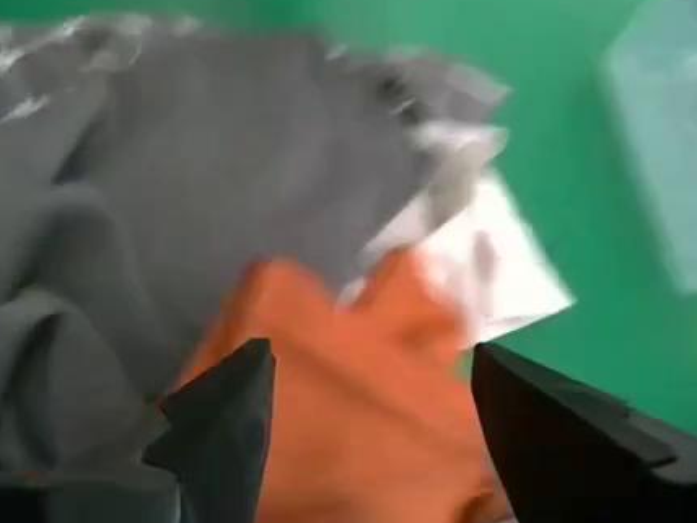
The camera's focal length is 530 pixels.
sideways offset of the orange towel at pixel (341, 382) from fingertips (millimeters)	7 left
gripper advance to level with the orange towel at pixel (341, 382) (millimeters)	50
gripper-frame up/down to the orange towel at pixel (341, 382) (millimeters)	37 down
